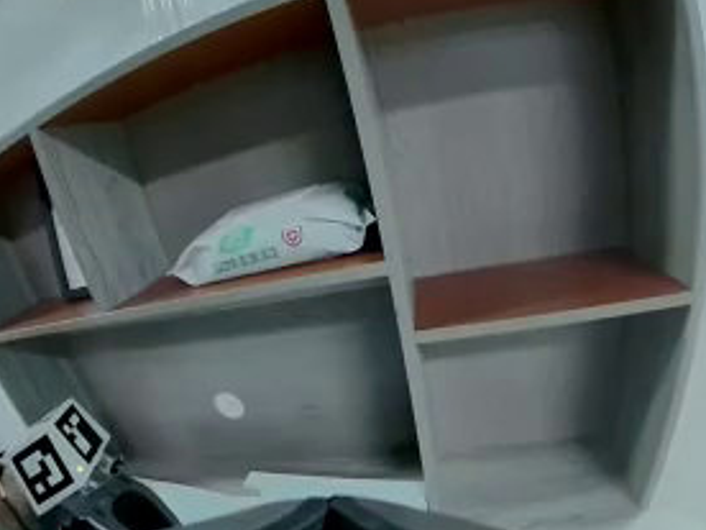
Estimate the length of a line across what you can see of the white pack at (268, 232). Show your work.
Actual size ≈ 6.5 cm
Opposite edges: (262, 201), (277, 271)
Apparent size = √((277 - 262)² + (271 - 201)²) = 72 px
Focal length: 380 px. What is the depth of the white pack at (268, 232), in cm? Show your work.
Depth = focal length × actual size / apparent size = 380 × 6.5 / 72 = 34.3 cm
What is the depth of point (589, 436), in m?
0.471
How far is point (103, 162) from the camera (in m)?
0.391
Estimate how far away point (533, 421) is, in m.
0.482
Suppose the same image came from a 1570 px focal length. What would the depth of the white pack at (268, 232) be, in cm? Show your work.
Depth = focal length × actual size / apparent size = 1570 × 6.5 / 72 = 141.7 cm
